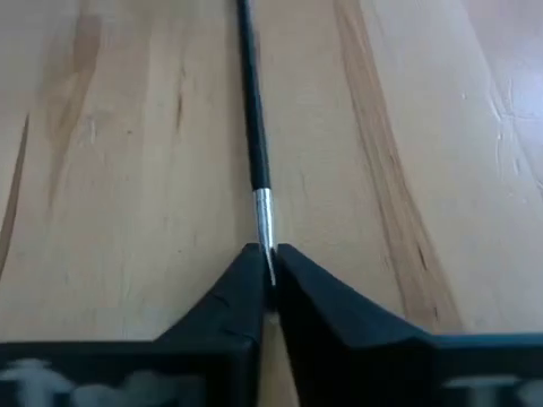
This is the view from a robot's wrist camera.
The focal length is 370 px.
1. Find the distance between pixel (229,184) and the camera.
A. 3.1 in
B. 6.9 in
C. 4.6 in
C.
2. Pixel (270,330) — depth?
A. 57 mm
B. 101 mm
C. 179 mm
B.
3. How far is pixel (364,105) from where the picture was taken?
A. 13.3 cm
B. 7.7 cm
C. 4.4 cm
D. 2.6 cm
A.
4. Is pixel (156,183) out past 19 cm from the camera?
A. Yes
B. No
B.
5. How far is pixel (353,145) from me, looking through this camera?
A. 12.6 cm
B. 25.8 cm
A.
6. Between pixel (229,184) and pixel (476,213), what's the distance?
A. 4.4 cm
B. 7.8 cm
B.
